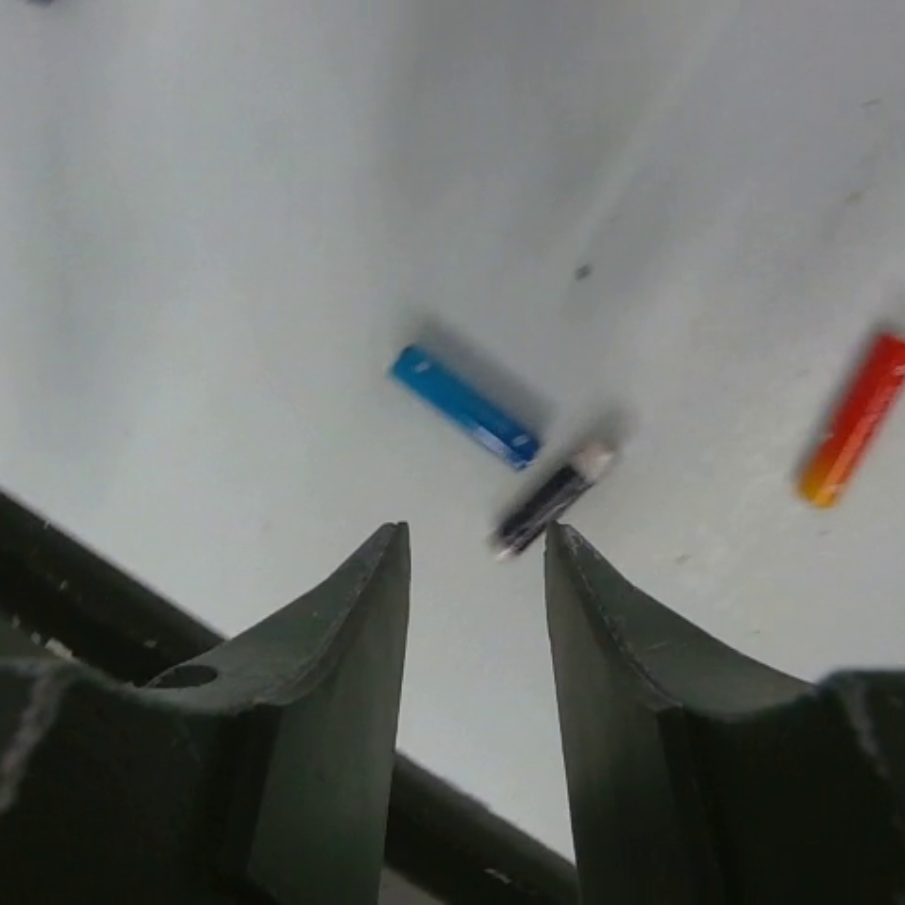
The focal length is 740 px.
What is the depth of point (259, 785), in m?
0.053
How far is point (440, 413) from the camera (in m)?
0.197
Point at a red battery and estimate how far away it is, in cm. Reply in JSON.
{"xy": [890, 362], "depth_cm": 16.5}
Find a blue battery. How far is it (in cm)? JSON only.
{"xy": [432, 381], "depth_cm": 18.8}
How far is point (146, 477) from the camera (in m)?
0.223
